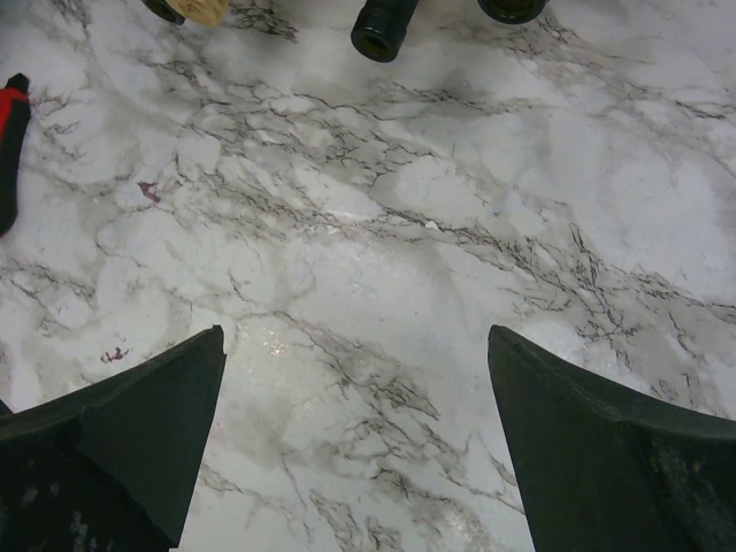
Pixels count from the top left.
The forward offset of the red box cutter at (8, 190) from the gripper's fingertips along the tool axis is 227 mm.
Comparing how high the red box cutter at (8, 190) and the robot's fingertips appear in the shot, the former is higher.
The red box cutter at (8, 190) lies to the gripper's left.
